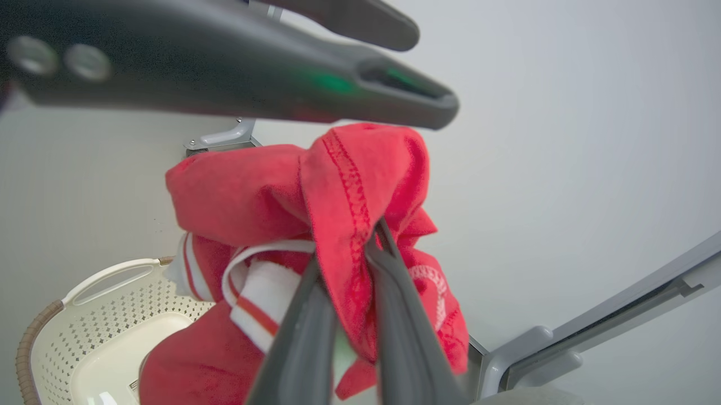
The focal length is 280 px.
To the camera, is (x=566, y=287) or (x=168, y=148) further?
(x=168, y=148)

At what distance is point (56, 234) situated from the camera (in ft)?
1.62

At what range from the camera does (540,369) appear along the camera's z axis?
0.62m

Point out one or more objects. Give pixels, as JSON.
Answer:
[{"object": "red hem", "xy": [348, 186]}]

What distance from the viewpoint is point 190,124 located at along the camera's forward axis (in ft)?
2.98

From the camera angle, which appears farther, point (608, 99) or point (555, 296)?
point (555, 296)

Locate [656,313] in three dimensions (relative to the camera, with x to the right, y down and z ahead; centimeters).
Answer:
(55.7, 21.1, 47.8)

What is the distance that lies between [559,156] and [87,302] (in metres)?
0.76

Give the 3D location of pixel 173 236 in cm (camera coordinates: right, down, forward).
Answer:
(-41.0, 8.0, 60.4)

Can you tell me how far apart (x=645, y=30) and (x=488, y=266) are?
0.49 m

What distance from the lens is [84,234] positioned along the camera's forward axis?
0.52 meters

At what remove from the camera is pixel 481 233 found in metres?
0.60

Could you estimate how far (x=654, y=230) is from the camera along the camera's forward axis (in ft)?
1.47

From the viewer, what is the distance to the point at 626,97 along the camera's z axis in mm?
416

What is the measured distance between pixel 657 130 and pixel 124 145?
114.3 cm

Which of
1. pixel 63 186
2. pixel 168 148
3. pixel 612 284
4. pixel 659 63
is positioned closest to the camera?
pixel 659 63

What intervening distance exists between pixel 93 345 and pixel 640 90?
91.8cm

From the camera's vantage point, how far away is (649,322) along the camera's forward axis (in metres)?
0.49
